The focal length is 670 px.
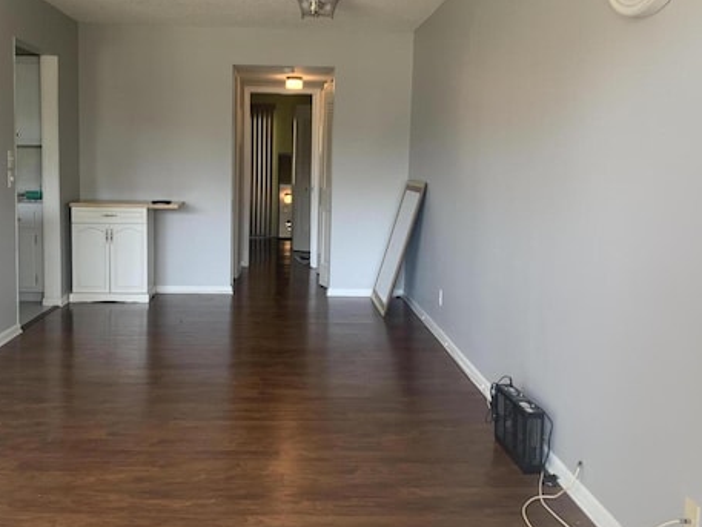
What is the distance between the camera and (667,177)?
2000 mm

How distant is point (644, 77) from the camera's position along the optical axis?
212 cm

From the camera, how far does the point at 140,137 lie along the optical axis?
5.96 m

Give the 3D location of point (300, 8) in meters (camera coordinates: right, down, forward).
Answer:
(-0.38, -1.91, 4.90)

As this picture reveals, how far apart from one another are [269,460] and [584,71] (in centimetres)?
199

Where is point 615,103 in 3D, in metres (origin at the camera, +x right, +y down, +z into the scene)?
(0.90, -0.55, 2.32)

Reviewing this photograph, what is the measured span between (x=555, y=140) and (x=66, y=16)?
4393 mm

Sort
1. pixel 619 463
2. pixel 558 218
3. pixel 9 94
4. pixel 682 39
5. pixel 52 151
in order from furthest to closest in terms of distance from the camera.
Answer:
1. pixel 52 151
2. pixel 9 94
3. pixel 558 218
4. pixel 619 463
5. pixel 682 39

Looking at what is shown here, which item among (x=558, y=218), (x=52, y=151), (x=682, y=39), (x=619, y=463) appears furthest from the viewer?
(x=52, y=151)

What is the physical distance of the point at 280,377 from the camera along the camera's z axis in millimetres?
3886

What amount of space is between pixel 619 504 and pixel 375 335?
8.99 ft

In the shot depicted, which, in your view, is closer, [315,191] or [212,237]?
[212,237]

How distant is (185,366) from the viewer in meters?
4.02

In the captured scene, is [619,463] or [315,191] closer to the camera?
[619,463]

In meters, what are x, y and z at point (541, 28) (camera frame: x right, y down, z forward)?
(0.84, -1.04, 2.98)

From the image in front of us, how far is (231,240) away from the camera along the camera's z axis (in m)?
6.23

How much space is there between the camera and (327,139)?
6.72m

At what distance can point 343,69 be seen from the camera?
6054 millimetres

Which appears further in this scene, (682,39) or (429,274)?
(429,274)

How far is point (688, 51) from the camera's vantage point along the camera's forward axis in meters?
1.89

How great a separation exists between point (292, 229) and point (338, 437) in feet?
21.7

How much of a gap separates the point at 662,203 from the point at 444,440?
5.07 feet

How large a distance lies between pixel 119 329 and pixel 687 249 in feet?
13.0
